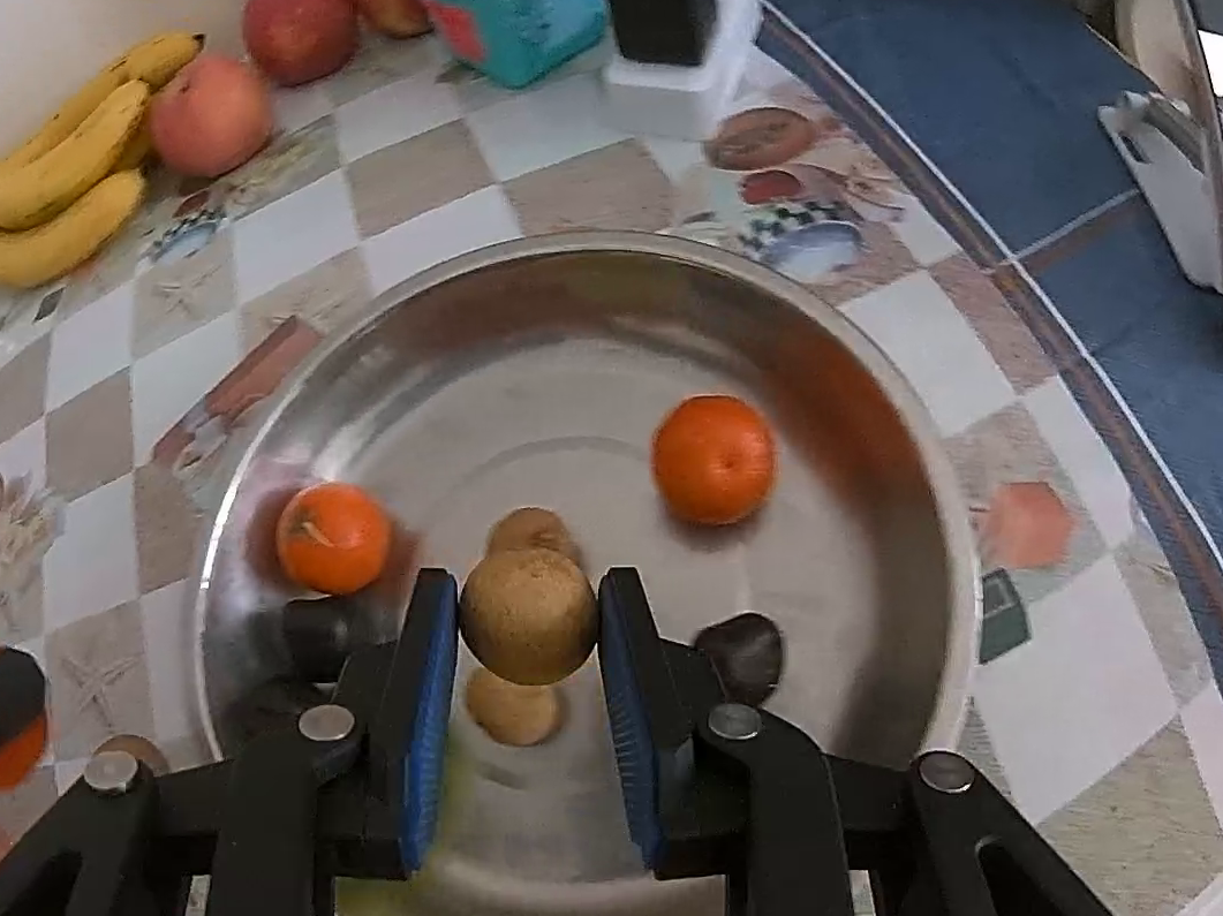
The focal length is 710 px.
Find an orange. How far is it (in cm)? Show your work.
Position in the image: (710, 451)
Endpoints: (713, 395), (713, 524)
Apparent span = 524 - 395 = 129 px
True span ≈ 3.6 cm
Depth = focal length · true span / apparent span = 710 · 3.6 / 129 = 19.8 cm
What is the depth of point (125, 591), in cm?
25.6
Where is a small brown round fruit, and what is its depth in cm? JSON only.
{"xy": [525, 612], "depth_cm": 11.3}
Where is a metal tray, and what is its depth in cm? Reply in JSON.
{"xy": [512, 378], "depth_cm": 25.0}
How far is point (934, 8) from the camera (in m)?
0.30
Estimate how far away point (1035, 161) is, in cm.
23.5
